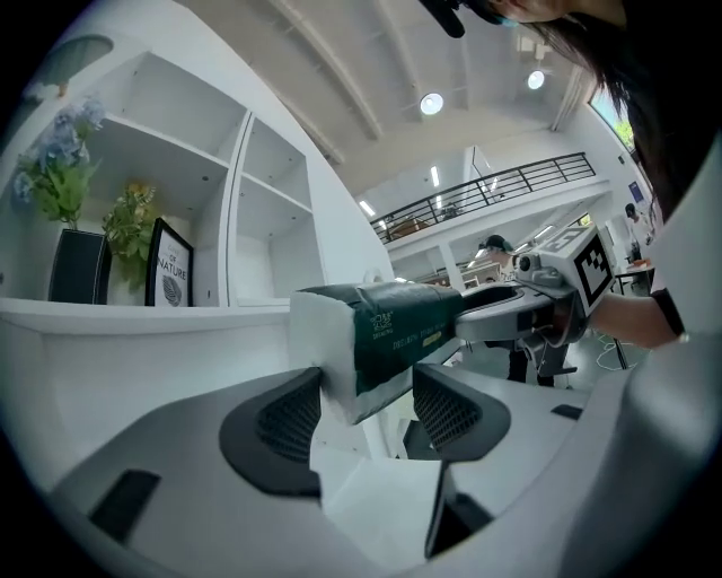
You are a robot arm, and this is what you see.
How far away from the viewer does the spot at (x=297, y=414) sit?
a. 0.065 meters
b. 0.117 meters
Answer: a. 0.065 meters
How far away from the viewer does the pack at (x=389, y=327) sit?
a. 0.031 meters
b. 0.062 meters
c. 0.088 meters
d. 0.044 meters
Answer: c. 0.088 meters
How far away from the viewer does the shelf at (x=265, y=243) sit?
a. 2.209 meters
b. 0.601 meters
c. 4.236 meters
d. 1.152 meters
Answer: b. 0.601 meters
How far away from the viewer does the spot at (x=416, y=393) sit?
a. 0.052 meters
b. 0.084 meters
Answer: b. 0.084 meters
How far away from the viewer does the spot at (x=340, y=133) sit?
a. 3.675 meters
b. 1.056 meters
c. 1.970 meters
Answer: a. 3.675 meters
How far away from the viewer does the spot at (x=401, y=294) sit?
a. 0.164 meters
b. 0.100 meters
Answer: b. 0.100 meters
